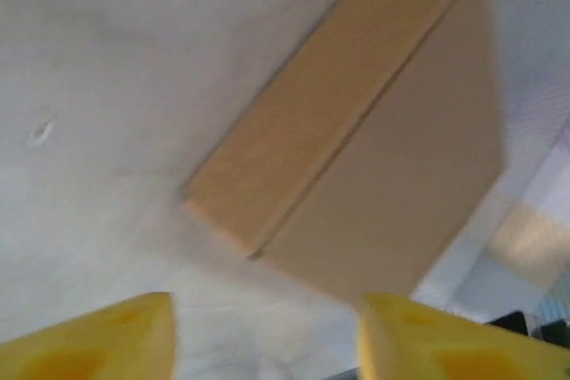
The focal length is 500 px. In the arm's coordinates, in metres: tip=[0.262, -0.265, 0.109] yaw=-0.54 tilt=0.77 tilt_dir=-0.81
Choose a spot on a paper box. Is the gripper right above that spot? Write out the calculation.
Paper box: pixel (360, 130)
Spot straight below the gripper: (57, 120)
Gap right in the picture ≈ 0.086 m
Gap up in the picture ≈ -0.023 m
Picture right, in the arm's axes = (cos(yaw), sin(yaw)) = (cos(-0.54), sin(-0.54)) = (0.858, -0.514)
Picture up, in the arm's axes = (-sin(yaw), cos(yaw)) = (0.514, 0.858)
Move = gap right * picture right + gap up * picture up = 0.086 * (0.858, -0.514) + (-0.023) * (0.514, 0.858) = (0.062, -0.064) m
Goal = tip + move = (0.262, -0.265) + (0.062, -0.064) = (0.324, -0.329) m
Distance to move = sqrt(0.062^2 + (-0.064)^2) = 0.089 m
Lined up (within 0.02 m)? 0.089 >= 0.02, so no
